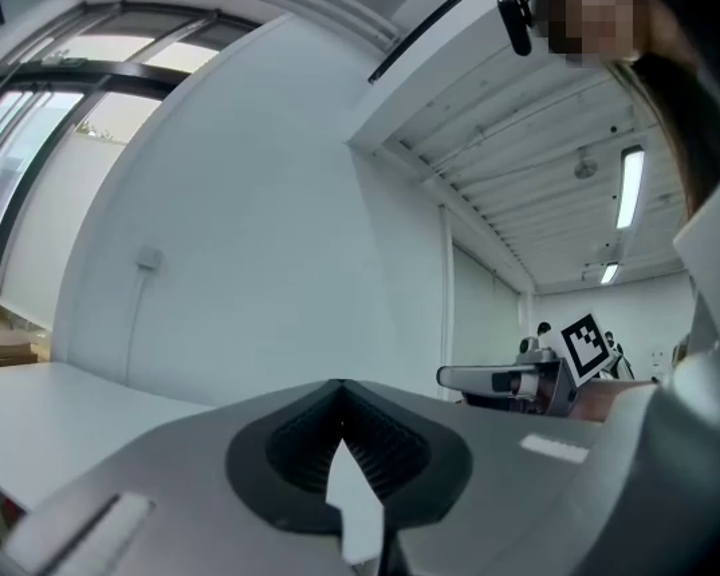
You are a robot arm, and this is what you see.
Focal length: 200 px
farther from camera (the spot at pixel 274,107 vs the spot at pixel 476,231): The spot at pixel 476,231.
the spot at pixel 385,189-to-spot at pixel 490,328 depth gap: 117 centimetres.
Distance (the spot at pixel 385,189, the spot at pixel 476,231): 144 centimetres.
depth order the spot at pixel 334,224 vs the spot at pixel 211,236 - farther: The spot at pixel 334,224.
